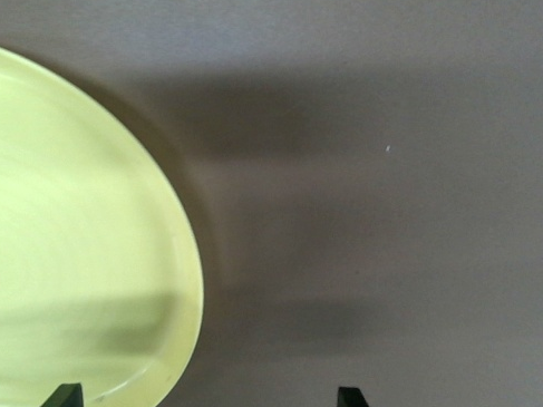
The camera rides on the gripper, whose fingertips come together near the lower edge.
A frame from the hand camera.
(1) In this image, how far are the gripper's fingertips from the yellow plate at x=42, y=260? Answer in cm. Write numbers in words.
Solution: Nine centimetres.
